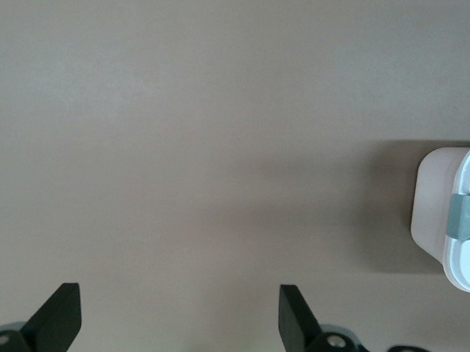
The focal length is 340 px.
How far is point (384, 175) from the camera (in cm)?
61.8
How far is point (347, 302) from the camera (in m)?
0.658
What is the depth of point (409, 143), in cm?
60.9
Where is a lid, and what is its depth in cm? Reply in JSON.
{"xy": [460, 252], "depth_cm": 48.4}
